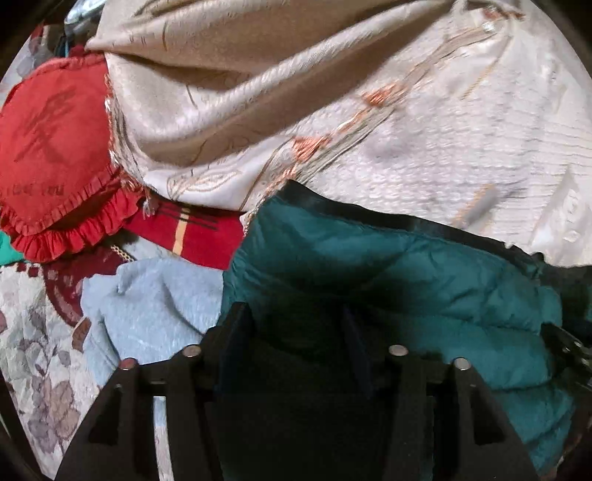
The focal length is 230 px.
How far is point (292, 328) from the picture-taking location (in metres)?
0.125

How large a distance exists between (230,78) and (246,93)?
0.262 feet

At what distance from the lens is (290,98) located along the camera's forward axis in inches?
7.11

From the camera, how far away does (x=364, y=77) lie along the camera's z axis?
0.583 ft

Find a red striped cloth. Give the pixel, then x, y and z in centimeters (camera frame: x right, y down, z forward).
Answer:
(192, 237), at (-12.1, -1.3, 24.8)

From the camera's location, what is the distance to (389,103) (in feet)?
0.545

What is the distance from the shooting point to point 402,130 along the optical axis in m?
0.167

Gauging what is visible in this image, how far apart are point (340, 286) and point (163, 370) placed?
10.4 cm

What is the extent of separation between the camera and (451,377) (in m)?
0.061

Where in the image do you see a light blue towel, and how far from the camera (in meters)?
(155, 307), 0.166 meters

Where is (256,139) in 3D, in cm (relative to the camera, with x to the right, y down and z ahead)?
(-4.2, -11.6, 22.2)

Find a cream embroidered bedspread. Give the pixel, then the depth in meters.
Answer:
[426,155], 0.163 meters

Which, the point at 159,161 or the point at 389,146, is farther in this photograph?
the point at 159,161

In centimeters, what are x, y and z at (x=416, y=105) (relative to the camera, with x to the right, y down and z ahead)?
(10.6, -12.6, 15.1)

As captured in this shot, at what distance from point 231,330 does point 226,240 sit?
0.156 meters

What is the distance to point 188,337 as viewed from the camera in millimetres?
162

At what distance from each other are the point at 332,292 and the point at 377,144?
14.0 centimetres

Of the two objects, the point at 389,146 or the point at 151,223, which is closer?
the point at 389,146

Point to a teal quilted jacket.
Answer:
(389, 281)

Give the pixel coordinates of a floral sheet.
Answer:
(33,352)

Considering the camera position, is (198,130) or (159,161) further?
(159,161)

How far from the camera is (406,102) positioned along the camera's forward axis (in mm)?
155

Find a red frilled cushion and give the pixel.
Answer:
[52, 155]
